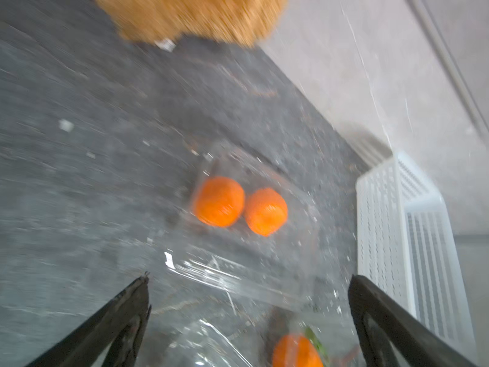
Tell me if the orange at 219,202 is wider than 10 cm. No
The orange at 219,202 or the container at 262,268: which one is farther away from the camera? The container
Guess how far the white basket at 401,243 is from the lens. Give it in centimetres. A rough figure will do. 34 cm
